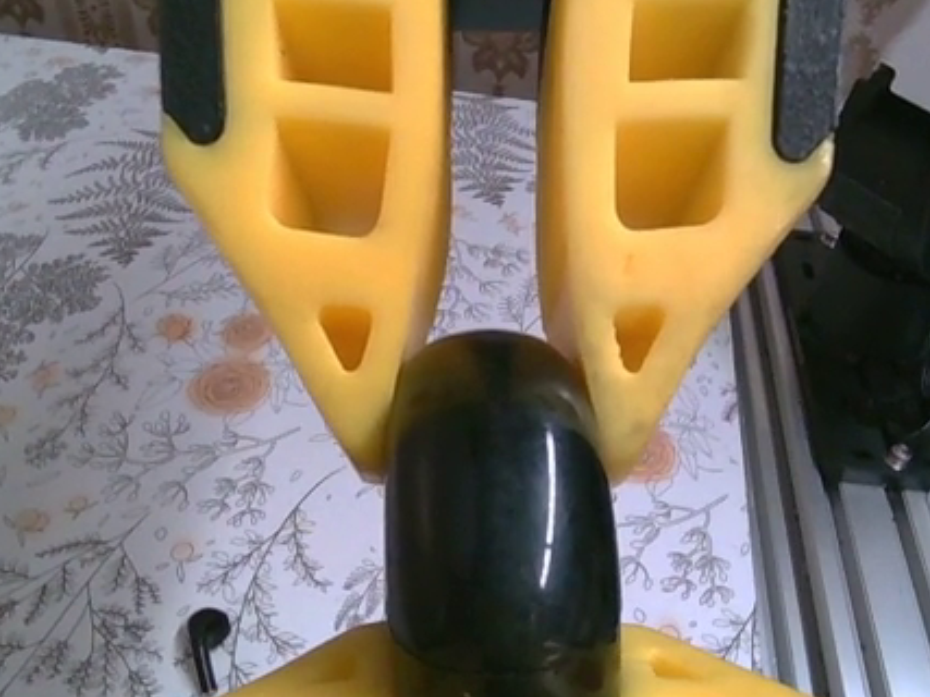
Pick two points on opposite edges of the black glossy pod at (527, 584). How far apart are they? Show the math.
True span ≈ 1.9 cm
Edges: (386, 584), (617, 584)
Span in pixels = 617 - 386 = 231 px
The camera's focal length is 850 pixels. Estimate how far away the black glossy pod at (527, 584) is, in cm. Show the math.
Distance from the camera = focal length × true span / span in pixels = 850 × 1.9 / 231 = 7.0 cm
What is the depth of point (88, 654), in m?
0.317
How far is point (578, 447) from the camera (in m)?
0.072
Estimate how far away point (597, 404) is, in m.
0.081
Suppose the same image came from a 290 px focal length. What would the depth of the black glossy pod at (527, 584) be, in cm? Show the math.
Distance from the camera = focal length × true span / span in pixels = 290 × 1.9 / 231 = 2.4 cm
